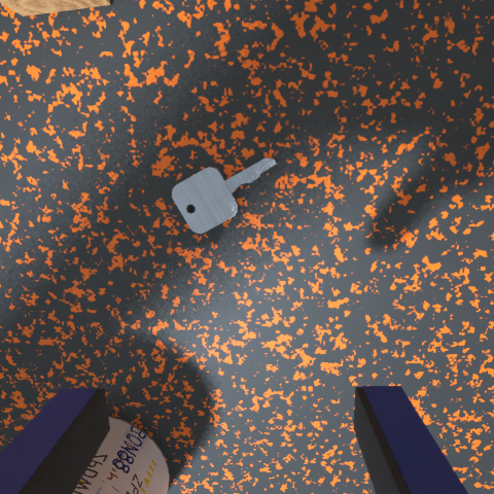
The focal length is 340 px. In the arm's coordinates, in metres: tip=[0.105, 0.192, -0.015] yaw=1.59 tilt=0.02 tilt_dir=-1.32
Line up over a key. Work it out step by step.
Key: at (213, 195)
Spot straight below the gripper: (249, 300)
Gap right in the image ≈ -0.015 m
Gap up in the image ≈ 0.051 m
Image right, in the arm's axes = (cos(yaw), sin(yaw)) = (cos(1.59), sin(1.59)) = (-0.019, 1.000)
Image up, in the arm's axes = (-sin(yaw), cos(yaw)) = (-1.000, -0.019)
Move = gap right × image right + gap up × image up = -0.015 × (-0.019, 1.000) + 0.051 × (-1.000, -0.019) = (-0.051, -0.016) m
Target = tip + move = (0.105, 0.192) + (-0.051, -0.016) = (0.054, 0.176) m
Length of the move = √((-0.051)² + (-0.016)²) = 0.053 m
Lined up before moving (within 0.02 m)? 0.053 ≥ 0.02, so no
